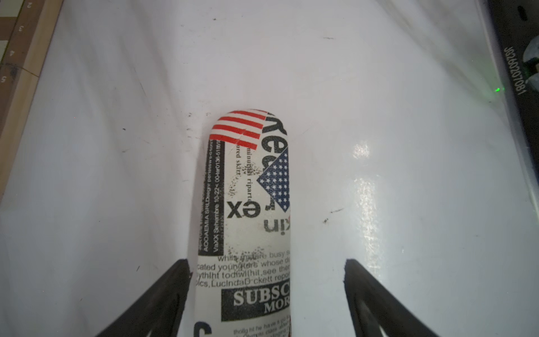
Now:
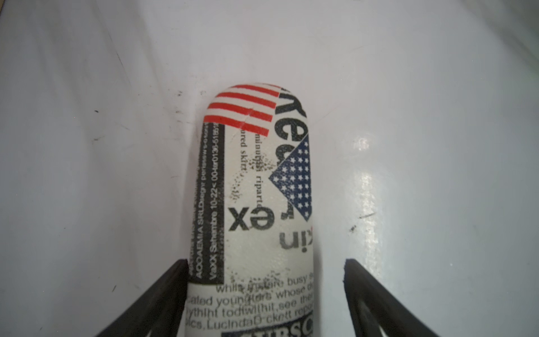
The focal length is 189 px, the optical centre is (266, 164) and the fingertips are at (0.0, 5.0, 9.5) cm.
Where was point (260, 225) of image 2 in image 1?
[250, 214]
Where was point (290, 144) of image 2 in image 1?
[273, 155]
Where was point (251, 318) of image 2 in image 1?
[243, 280]
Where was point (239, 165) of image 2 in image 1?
[235, 171]
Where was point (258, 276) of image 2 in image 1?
[248, 250]
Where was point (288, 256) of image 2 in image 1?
[270, 237]
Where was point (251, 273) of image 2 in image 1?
[243, 248]
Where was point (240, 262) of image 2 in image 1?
[235, 240]
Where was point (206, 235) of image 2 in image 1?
[211, 221]
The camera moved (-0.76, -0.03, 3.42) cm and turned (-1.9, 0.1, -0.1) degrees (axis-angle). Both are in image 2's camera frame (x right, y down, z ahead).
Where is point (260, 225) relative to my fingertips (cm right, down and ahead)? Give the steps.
In image 1: (250, 214)
Lens distortion: small
Corrected for the turn = (250, 214) rotated by (1.9, -0.1, 0.1) degrees = (250, 207)
Disparity in y = 207 - 225 = -18 px
Pixels from centre = 207 - 164 = 43 px
Depth = (focal length * move down - pixels from centre * move ahead) / disparity = (189 * (-0.03) - 43 * 3.42) / (-18) = (-5.67 - 147.06) / (-18) = -152.73 / (-18) = 8.5 cm
Right of the camera = (x - centre x) * depth / focal length = (260 - 266) * 8.5 / 189 = -0.3 cm
Down from the camera = (y - centre y) * depth / focal length = (225 - 164) * 8.5 / 189 = 2.7 cm
Offset = (right, down, depth) - fingertips = (-0.3, 2.7, 8.5) - (0.0, 5.0, 9.5) = (-0.3, -2.3, -1.0) cm
Between the fingers? no
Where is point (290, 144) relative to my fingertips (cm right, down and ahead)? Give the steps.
In image 1: (273, 155)
Lens distortion: small
Corrected for the turn = (273, 155) rotated by (1.9, -0.1, 0.1) degrees = (273, 149)
Disparity in x = 273 - 290 = -17 px
Pixels from centre = 273 - 266 = 7 px
Depth = (focal length * move right - pixels from centre * move ahead) / disparity = (189 * (-0.76) - 7 * 3.42) / (-17) = (-143.64 - 23.94) / (-17) = -167.58 / (-17) = 9.9 cm
Right of the camera = (x - centre x) * depth / focal length = (290 - 266) * 9.9 / 189 = 1.3 cm
Down from the camera = (y - centre y) * depth / focal length = (144 - 164) * 9.9 / 189 = -1.0 cm
Offset = (right, down, depth) - fingertips = (1.3, -1.0, 9.9) - (0.0, 5.0, 9.5) = (1.3, -6.0, 0.4) cm
Between the fingers? no
